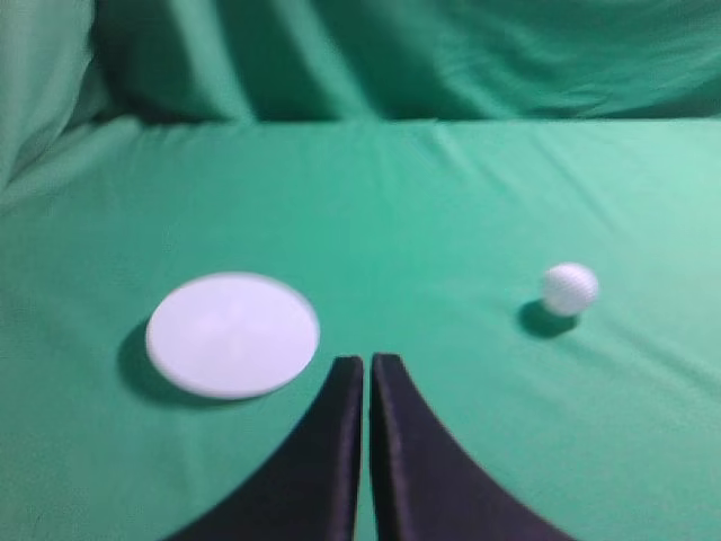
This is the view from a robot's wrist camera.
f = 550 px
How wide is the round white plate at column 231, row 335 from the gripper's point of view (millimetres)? 102 millimetres
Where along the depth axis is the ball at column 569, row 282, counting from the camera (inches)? 14.5 inches
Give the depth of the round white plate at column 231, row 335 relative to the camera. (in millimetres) 342 millimetres
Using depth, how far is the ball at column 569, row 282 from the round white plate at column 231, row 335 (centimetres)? 22.2 centimetres
